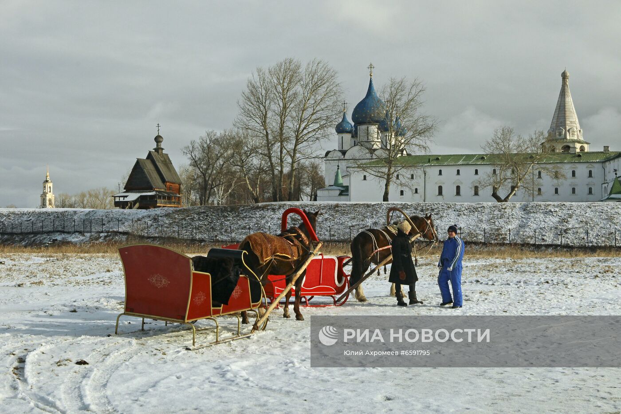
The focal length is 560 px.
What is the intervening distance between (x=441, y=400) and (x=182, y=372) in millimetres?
2959

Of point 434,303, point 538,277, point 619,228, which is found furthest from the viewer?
point 619,228

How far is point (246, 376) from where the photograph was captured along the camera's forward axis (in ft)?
21.3

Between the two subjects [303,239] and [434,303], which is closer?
[303,239]

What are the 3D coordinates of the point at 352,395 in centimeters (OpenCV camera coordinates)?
(44, 196, 582)

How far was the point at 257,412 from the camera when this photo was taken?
5.27 m

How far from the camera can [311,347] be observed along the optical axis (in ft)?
26.6

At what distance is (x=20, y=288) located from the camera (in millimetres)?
15086

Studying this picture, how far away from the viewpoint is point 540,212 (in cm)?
4484

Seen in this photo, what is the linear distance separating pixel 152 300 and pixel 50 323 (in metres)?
2.60

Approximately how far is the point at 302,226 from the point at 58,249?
95.2 feet

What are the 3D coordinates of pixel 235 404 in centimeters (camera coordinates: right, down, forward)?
(-73, 193, 550)

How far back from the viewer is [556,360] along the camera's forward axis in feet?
24.7

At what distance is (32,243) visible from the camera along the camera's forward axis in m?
46.2

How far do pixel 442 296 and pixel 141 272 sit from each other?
21.4 ft

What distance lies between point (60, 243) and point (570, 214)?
40383mm

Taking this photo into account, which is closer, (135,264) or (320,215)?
(135,264)

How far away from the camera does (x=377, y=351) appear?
795 cm

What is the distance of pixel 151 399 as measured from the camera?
561 cm

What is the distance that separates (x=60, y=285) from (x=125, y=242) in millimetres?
29230

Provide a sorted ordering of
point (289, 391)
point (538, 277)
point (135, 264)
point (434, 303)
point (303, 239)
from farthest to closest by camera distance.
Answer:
point (538, 277)
point (434, 303)
point (303, 239)
point (135, 264)
point (289, 391)

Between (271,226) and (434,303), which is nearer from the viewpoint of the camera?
(434,303)

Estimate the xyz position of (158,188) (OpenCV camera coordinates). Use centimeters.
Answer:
(-1758, -210, 6475)
